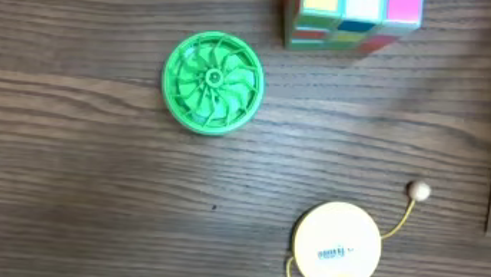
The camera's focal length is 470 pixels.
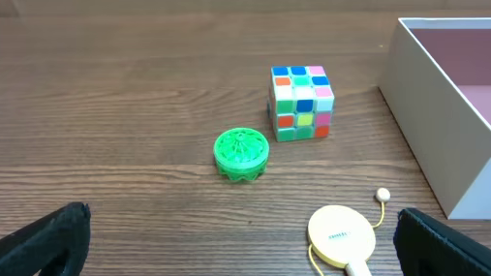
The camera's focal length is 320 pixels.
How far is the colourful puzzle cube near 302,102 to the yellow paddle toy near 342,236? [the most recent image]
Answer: 4.8 inches
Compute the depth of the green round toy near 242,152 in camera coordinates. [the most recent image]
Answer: 11.5 inches from the camera.
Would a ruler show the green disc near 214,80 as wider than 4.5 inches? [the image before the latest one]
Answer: No
